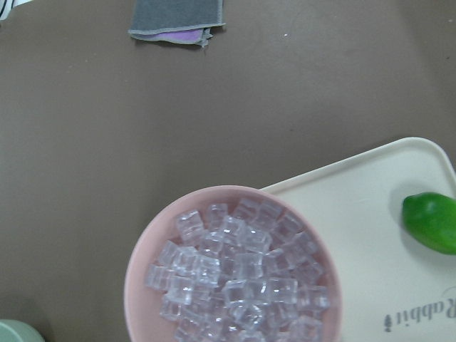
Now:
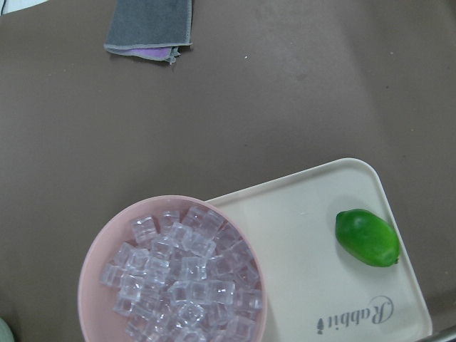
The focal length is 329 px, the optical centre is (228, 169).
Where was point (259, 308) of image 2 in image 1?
[326, 306]
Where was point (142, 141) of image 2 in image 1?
[175, 131]
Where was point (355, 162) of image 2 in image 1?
[419, 142]
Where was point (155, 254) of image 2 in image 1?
[204, 251]
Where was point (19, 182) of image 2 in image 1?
[44, 182]
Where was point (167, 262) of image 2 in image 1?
[217, 260]
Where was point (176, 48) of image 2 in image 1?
[208, 29]
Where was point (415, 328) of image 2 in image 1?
out of view
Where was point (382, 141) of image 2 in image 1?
[447, 117]
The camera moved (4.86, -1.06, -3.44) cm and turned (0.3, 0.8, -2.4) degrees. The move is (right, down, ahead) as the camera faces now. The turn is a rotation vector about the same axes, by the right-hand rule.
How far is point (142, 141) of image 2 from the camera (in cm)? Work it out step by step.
Same point in image 1: (175, 131)
Lens distortion: small
With the camera's turn undone = (175, 131) rotated by (-0.3, -0.8, 2.4) degrees = (172, 130)
Disparity in x = 172 - 142 = 30 px
Pixels from centre = 172 - 228 = -56 px
Depth = (focal length * move right - pixels from centre * move ahead) / disparity = (329 * 4.86 - (-56) * (-3.44)) / 30 = (1598.94 - 192.64) / 30 = 1406.3 / 30 = 46.9 cm
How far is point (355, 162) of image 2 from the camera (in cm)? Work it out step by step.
Same point in image 1: (419, 142)
Lens distortion: small
With the camera's turn undone = (419, 142) rotated by (-0.3, -0.8, 2.4) degrees = (414, 152)
Disparity in x = 414 - 355 = 59 px
Pixels from centre = 414 - 228 = 186 px
Depth = (focal length * move right - pixels from centre * move ahead) / disparity = (329 * 4.86 - 186 * (-3.44)) / 59 = (1598.94 - (-639.84)) / 59 = 2238.78 / 59 = 37.9 cm
